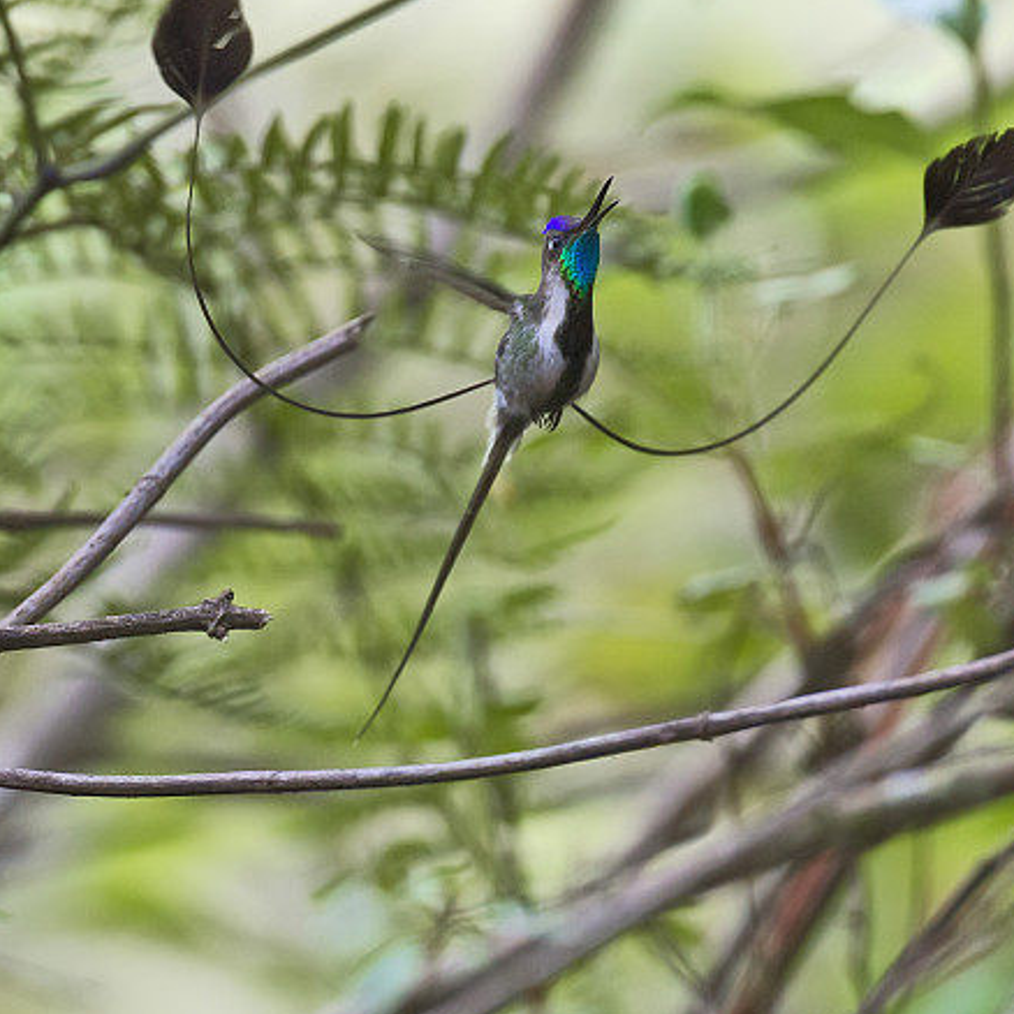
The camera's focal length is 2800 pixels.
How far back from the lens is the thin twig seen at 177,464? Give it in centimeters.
Approx. 45.2 cm
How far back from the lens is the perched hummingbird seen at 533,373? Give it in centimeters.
Approx. 42.9 cm
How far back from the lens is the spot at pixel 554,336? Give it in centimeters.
Approx. 42.6 cm
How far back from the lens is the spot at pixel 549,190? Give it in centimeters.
Approx. 56.0 cm
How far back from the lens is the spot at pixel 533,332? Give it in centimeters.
Approx. 43.0 cm
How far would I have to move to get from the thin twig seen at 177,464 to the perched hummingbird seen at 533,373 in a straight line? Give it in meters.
Approx. 0.065 m
